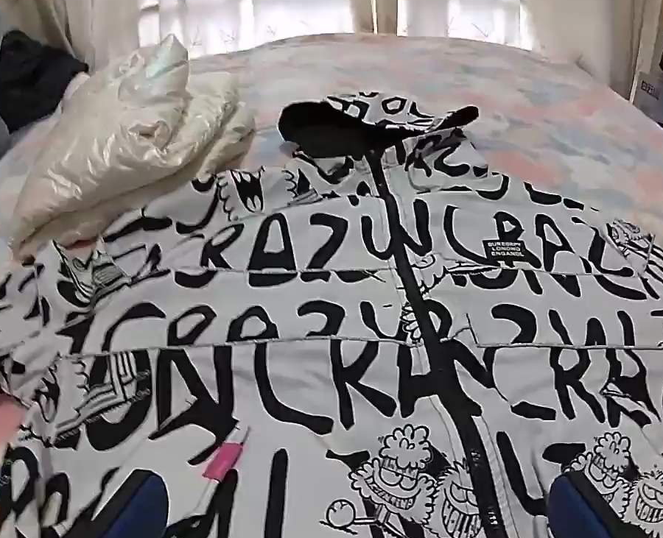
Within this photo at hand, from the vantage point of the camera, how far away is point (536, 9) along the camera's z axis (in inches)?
47.68

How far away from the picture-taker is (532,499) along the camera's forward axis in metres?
0.232

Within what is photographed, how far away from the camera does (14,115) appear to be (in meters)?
1.004

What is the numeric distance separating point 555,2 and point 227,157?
3.985 feet

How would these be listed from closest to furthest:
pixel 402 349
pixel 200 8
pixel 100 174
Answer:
pixel 402 349, pixel 100 174, pixel 200 8

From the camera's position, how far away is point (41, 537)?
0.665 feet

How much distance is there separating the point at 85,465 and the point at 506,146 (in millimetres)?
683

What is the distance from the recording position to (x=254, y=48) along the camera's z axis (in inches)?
48.97

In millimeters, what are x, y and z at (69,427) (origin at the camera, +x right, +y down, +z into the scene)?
(-203, 112, 290)

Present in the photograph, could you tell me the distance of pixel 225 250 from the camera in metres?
0.440

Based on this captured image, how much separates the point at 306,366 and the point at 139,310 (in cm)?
16.3

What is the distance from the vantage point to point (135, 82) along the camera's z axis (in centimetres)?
52.6

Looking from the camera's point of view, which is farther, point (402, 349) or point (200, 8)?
point (200, 8)

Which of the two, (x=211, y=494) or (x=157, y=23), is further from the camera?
(x=157, y=23)

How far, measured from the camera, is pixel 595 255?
0.441 meters

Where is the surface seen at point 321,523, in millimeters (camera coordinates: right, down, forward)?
(-7, 141, 224)

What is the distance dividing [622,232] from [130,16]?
1539 mm

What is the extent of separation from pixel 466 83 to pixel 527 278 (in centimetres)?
63.7

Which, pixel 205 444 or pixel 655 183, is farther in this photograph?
pixel 655 183

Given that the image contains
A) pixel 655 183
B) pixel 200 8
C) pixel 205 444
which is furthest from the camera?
pixel 200 8

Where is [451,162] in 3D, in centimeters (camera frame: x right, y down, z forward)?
(15.2, -14.1, 56.0)

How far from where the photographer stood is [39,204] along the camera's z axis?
484 millimetres

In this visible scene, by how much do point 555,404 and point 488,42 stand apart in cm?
128.1
